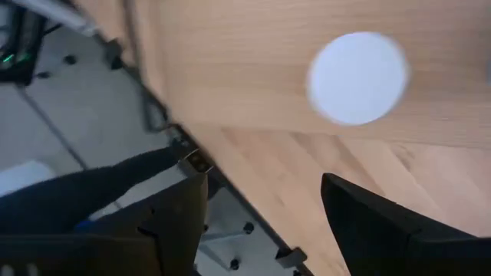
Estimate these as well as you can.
Shift the hand to face the white cap at (x=357, y=77): how much over and up or down?

4.4 cm to the right, 4.2 cm up

how far do I still have to push forward to be even with the white cap at (x=357, y=77)

2.6 cm

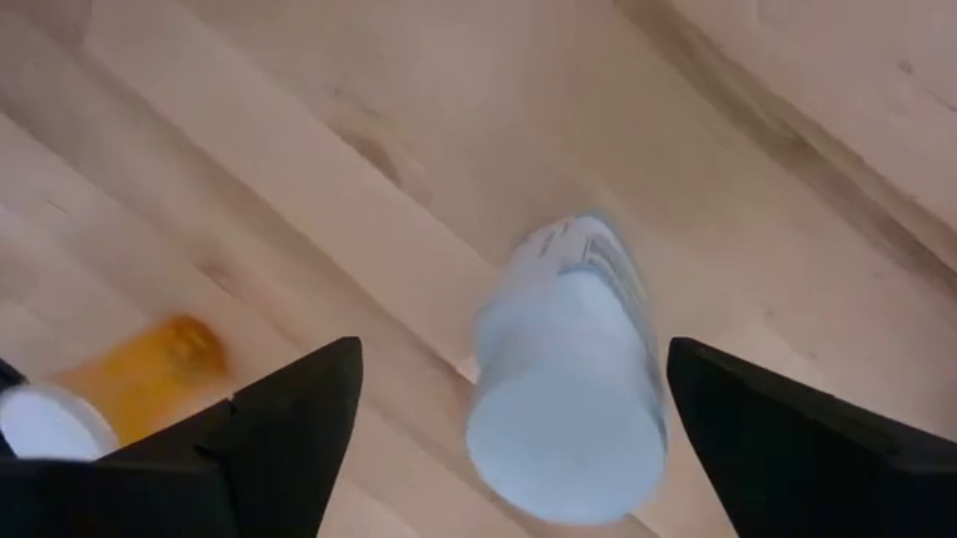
Shift the hand to face the orange bottle at (x=138, y=377): how much over and up or down?

14.4 cm to the left, 5.0 cm down

how far do I still have to push forward to be even with the orange bottle at (x=138, y=377)

6.7 cm

